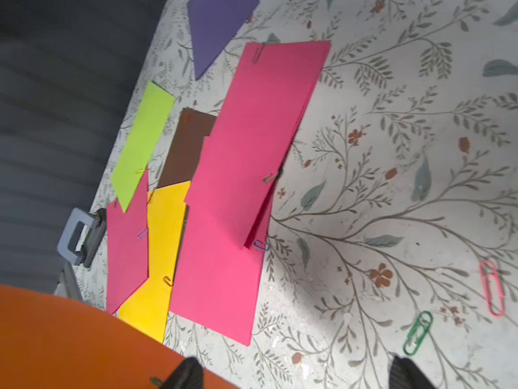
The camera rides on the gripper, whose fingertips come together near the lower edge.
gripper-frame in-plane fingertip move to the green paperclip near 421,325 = Right: 7.3 centimetres and down: 6.3 centimetres.
